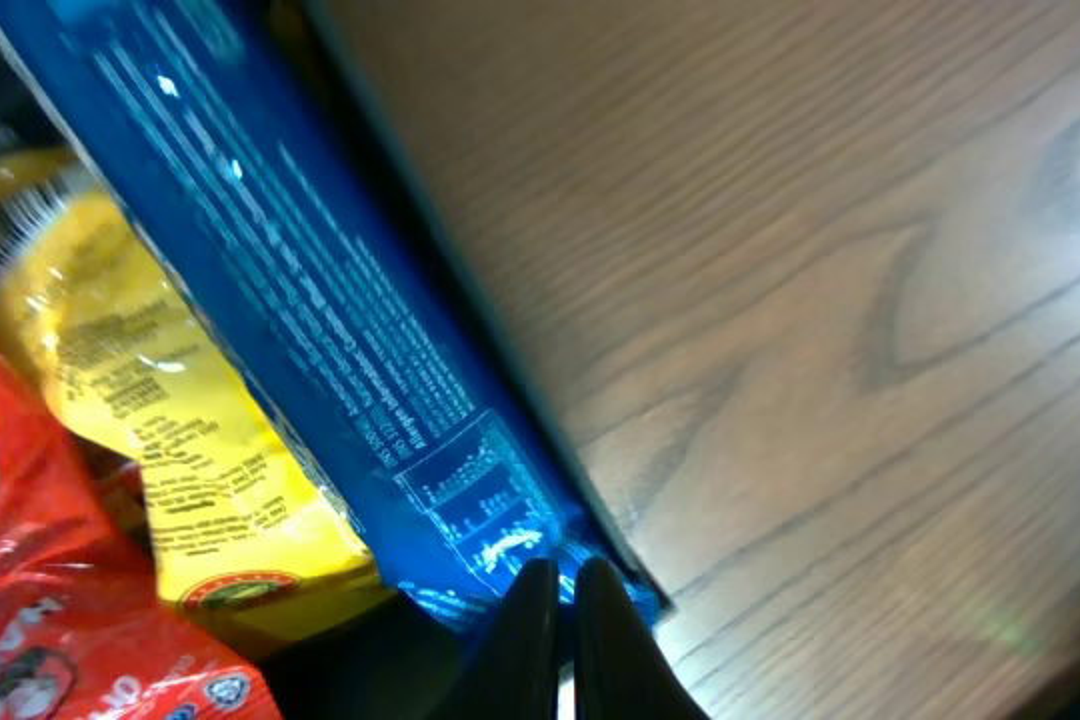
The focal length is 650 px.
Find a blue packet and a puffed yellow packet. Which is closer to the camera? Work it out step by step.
Blue packet: pixel (339, 307), depth ≈ 11.2 cm
Puffed yellow packet: pixel (263, 559), depth ≈ 14.8 cm
Compare the depths: 11.2 < 14.8
Closer: blue packet
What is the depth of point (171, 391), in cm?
13.6
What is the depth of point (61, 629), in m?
0.137
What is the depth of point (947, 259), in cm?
22.9
